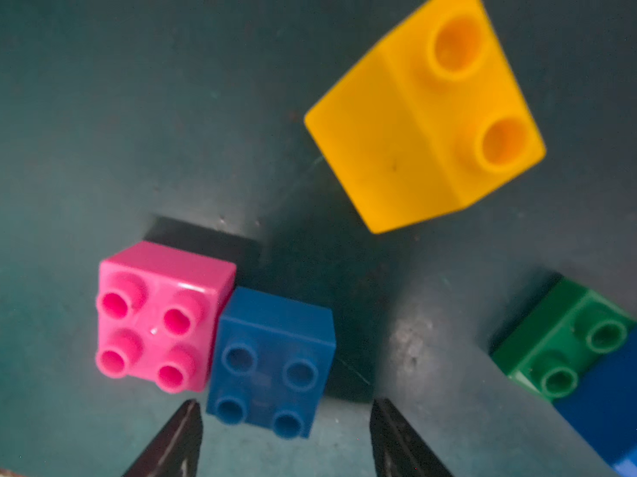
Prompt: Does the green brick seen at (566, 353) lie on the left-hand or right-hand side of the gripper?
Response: right

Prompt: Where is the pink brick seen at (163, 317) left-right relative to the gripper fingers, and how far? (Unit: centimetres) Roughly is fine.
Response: left by 3 centimetres

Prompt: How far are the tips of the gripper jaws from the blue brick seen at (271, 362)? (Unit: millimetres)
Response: approximately 30 millimetres

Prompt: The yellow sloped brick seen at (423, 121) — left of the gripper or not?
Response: no

